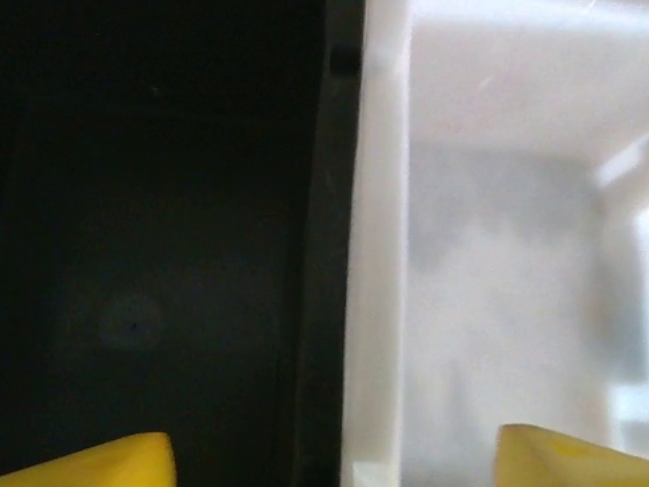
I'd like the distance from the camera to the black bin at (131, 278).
17.8 centimetres

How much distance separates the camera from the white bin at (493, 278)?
19.3 centimetres

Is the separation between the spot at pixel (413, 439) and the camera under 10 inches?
yes

